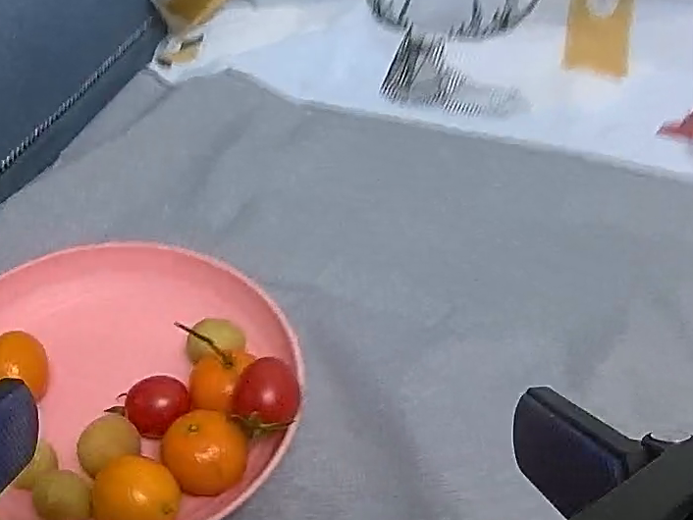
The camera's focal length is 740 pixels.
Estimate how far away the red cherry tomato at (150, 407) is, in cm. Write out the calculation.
Actual span ≈ 3.0 cm
Endpoints: (133, 425), (178, 380)
Span in the image = sqrt((178 - 133)^2 + (425 - 380)^2) = 64 px
Distance = focal length * actual span / span in the image = 740 * 3.0 / 64 = 34.7 cm
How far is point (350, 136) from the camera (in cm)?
54.7
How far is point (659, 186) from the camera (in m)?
0.485
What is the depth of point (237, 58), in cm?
63.5
